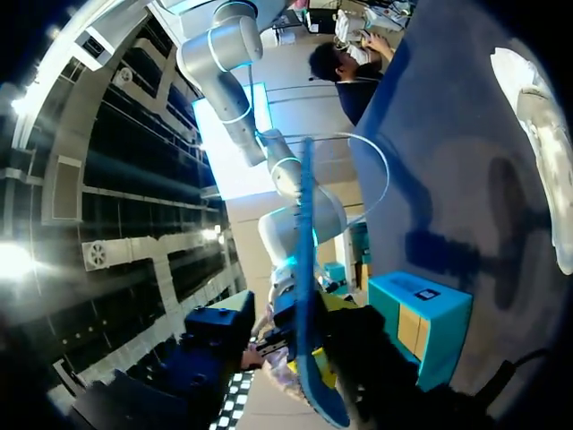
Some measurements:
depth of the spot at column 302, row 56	191 cm
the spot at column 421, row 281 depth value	42 cm
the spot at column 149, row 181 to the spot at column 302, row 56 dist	421 cm
